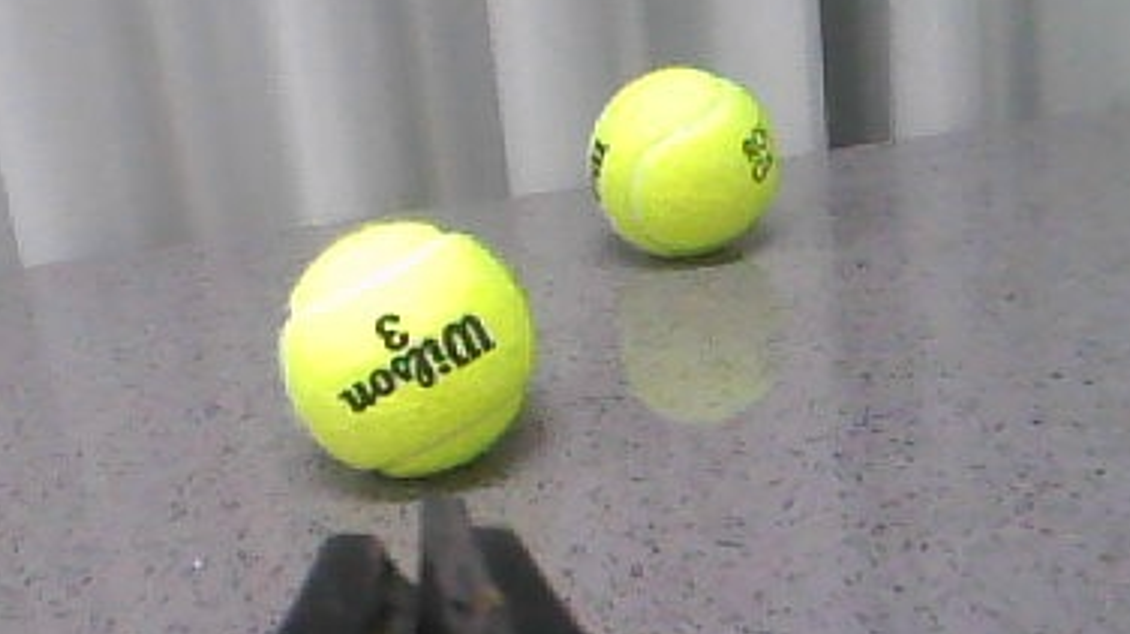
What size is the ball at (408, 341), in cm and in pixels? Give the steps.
True size ≈ 6.5 cm
Opposite edges: (374, 469), (439, 228)
Size in the image = √((439 − 374)² + (469 − 228)²) = 250 px
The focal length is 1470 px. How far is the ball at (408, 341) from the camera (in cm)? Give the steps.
Depth = focal length × true size ÷ size in the image = 1470 × 6.5 ÷ 250 = 38.2 cm
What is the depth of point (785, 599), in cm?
31.3
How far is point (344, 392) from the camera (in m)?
0.372
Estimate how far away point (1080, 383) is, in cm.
39.3
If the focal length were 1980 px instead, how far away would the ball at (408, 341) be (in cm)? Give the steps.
Depth = focal length × true size ÷ size in the image = 1980 × 6.5 ÷ 250 = 51.5 cm
